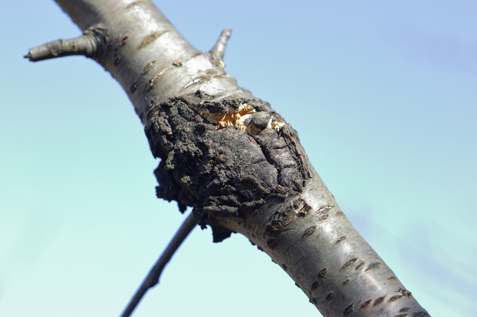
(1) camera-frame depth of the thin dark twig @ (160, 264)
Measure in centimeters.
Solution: 24.9
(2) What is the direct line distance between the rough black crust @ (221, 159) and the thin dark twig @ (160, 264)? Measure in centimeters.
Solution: 7.1
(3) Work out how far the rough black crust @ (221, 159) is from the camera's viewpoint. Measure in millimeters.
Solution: 196
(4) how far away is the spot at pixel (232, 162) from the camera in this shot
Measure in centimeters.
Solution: 19.5
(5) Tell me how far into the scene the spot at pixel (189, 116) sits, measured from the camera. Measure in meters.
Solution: 0.209
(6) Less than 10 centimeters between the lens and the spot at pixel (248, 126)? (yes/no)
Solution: no
